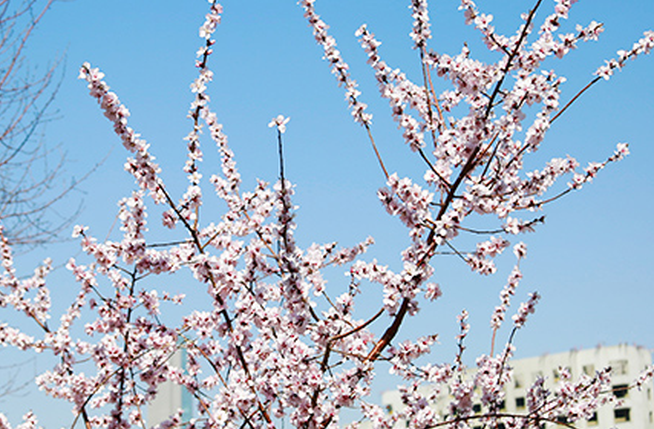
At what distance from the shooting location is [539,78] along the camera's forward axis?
10.8 feet

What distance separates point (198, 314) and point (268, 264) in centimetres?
36

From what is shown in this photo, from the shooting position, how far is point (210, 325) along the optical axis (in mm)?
3254

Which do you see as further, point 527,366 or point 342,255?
point 527,366

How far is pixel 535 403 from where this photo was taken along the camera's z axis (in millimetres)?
3486

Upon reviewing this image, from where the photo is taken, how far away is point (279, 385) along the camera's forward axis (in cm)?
306

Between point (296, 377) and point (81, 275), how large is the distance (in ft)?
3.44

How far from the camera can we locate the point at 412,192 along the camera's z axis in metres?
3.10

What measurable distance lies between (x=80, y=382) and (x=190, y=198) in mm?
918

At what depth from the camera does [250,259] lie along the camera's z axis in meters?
3.17

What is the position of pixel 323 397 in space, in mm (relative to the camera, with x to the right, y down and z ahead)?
(-12, 646, 3080)

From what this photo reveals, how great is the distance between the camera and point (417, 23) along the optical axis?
11.8 ft

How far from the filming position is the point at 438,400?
3.72 m

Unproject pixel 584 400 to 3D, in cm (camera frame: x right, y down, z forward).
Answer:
(102, 74, 353)

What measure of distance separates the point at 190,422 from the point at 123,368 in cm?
36

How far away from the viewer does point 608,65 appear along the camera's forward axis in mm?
3514

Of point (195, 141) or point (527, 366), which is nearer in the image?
point (195, 141)

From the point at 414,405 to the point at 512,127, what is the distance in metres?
1.12

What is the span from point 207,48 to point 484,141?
41.2 inches

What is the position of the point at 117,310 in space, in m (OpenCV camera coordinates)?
(-0.81, 0.37, 3.33)
